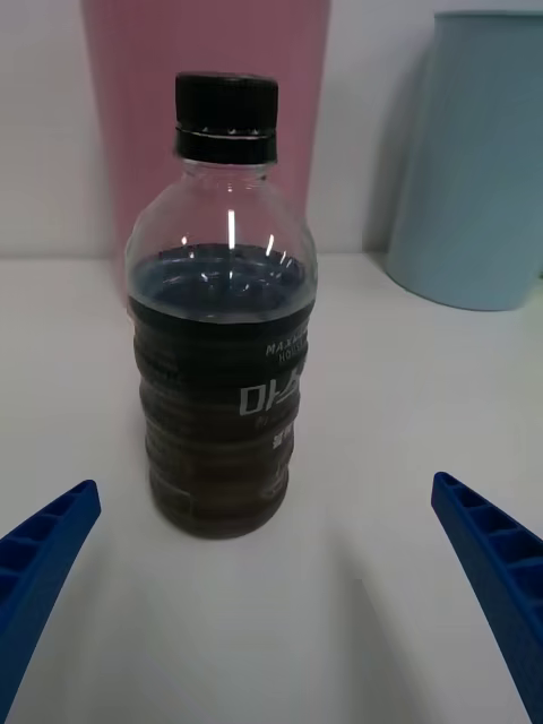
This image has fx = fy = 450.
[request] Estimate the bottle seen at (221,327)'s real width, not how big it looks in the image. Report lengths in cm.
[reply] About 6.3 cm
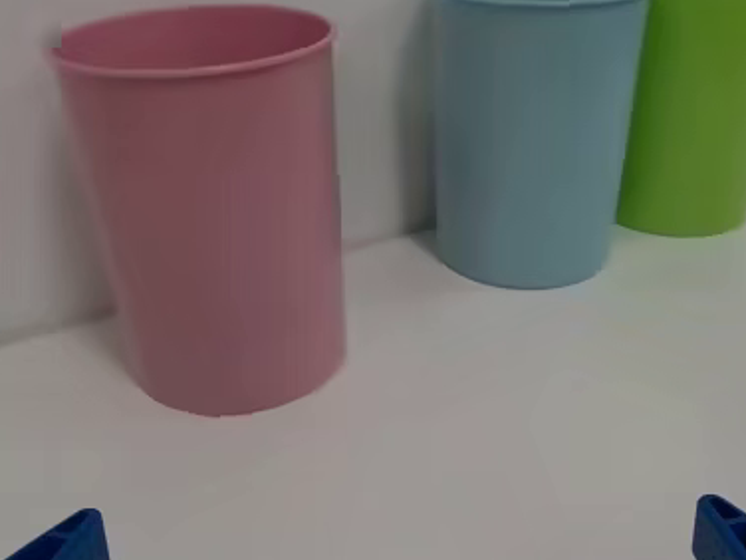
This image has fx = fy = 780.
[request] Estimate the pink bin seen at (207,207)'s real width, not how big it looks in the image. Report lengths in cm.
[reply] About 14.4 cm
